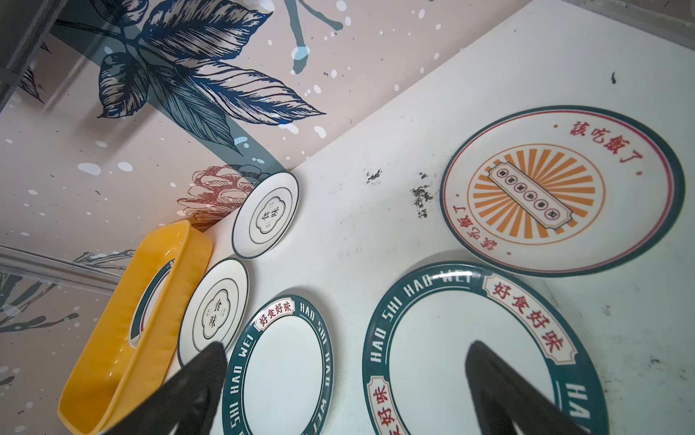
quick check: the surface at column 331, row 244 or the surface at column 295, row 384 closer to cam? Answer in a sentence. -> It's the surface at column 295, row 384.
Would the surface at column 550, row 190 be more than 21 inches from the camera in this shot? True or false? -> False
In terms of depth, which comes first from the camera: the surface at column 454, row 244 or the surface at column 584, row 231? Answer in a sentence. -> The surface at column 584, row 231 is closer to the camera.
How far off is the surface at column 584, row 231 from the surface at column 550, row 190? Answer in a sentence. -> My estimate is 1.8 inches.
